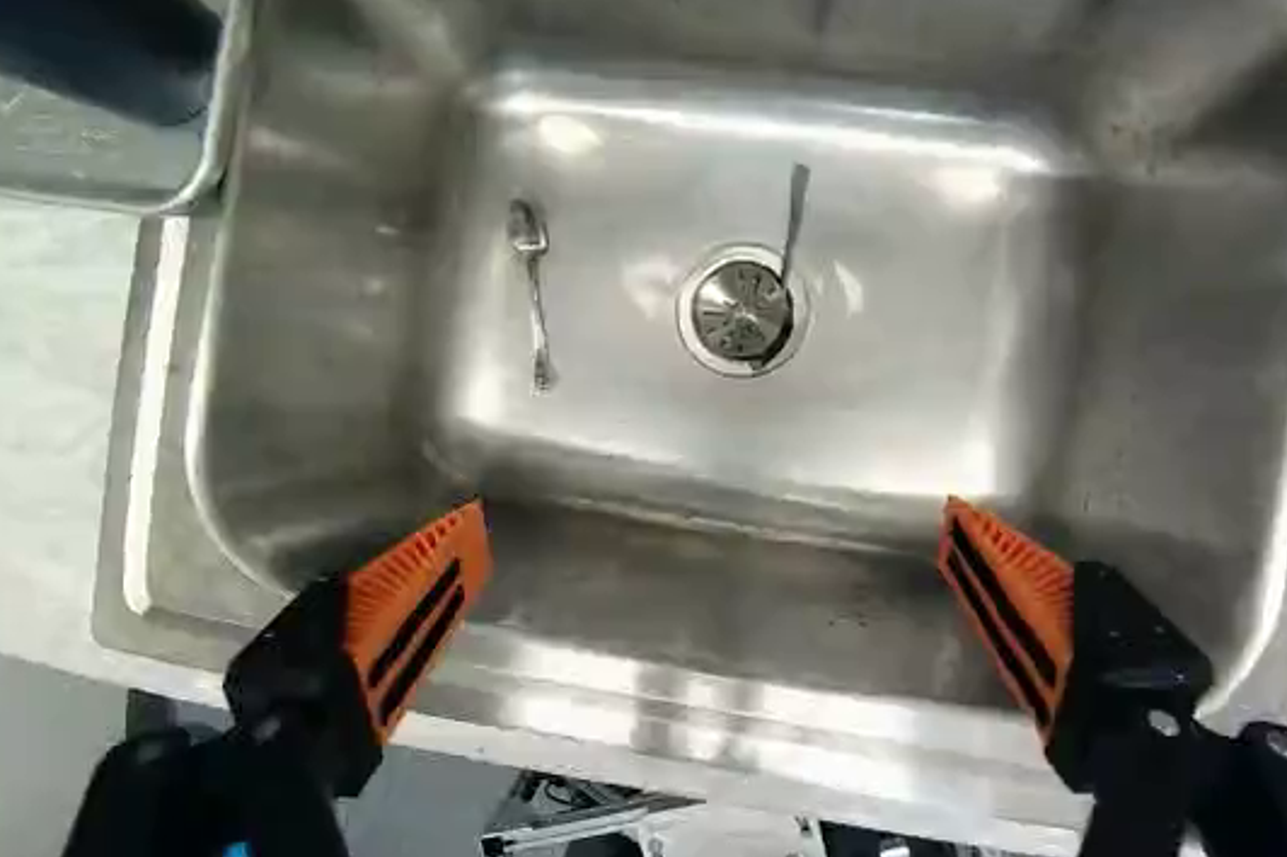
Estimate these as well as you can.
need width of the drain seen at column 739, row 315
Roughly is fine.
Around 4in.
